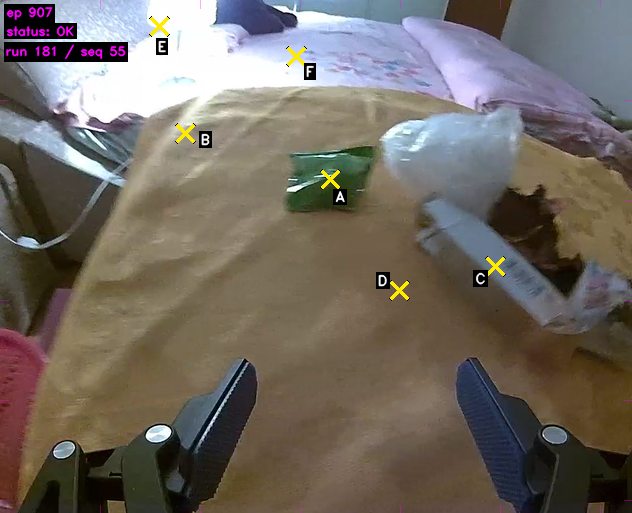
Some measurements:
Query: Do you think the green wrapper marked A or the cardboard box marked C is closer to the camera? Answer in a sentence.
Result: Pretty sure it's the cardboard box.
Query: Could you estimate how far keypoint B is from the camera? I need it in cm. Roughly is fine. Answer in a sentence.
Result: It's roughly 28 cm from the lens.
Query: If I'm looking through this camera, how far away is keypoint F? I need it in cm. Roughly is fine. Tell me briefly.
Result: About 101 cm.
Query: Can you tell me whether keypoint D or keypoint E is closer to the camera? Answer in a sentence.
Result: Keypoint D is closest.
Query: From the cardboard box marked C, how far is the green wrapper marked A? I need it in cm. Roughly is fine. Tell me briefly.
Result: Close to 11 cm.
